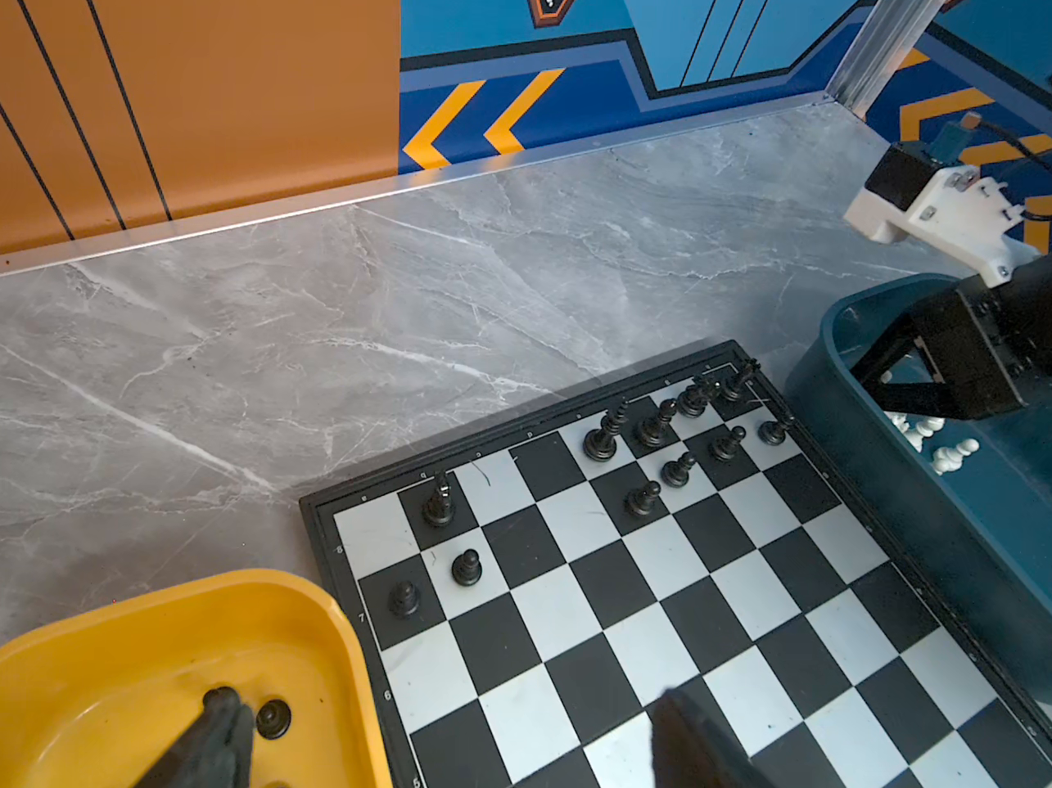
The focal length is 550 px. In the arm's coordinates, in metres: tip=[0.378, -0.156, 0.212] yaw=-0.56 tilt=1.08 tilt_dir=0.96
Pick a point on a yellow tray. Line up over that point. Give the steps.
Yellow tray: at (48, 730)
Spot straight below the gripper: (405, 786)
Error right in the image ≈ -0.158 m
Error up in the image ≈ 0.021 m
Image right, in the arm's axes = (cos(yaw), sin(yaw)) = (cos(-0.56), sin(-0.56)) = (0.847, -0.531)
Image up, in the arm's axes = (-sin(yaw), cos(yaw)) = (0.531, 0.847)
Move = error right × image right + error up × image up = -0.158 × (0.847, -0.531) + 0.021 × (0.531, 0.847) = (-0.123, 0.102) m
Goal = tip + move = (0.378, -0.156) + (-0.123, 0.102) = (0.255, -0.054) m
Distance to move = √((-0.123)² + 0.102²) = 0.160 m
Lined up before moving (within 0.02 m)? 0.160 ≥ 0.02, so no
